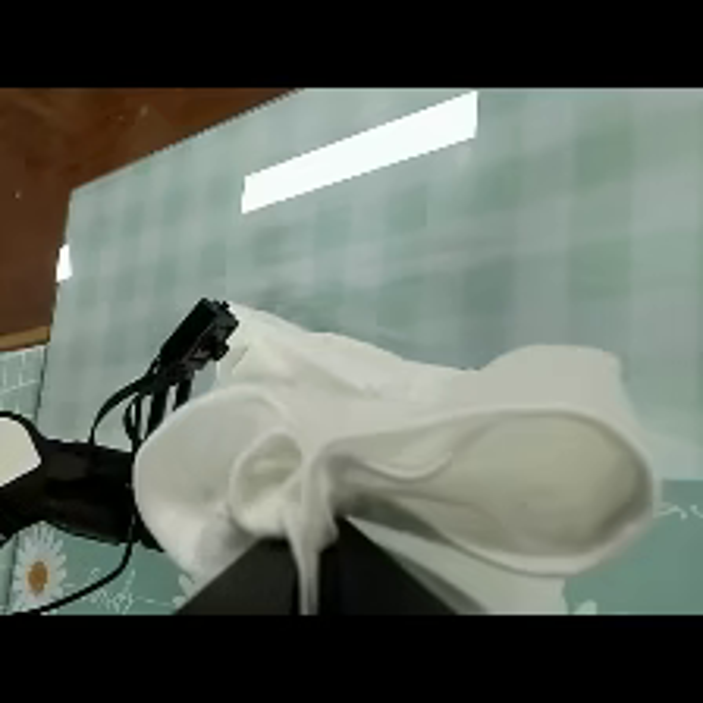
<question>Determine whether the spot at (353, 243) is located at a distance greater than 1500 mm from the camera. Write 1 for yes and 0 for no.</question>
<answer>0</answer>
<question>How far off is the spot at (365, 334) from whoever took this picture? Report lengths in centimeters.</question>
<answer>I'd say 58.8 cm.</answer>
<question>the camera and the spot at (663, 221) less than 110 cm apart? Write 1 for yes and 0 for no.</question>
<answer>1</answer>
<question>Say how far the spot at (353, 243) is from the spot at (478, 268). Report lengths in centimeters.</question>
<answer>My estimate is 12.9 cm.</answer>
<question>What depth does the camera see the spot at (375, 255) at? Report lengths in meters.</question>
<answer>I'd estimate 0.597 m.</answer>
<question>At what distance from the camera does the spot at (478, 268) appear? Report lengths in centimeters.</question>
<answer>It's about 52.9 cm away.</answer>
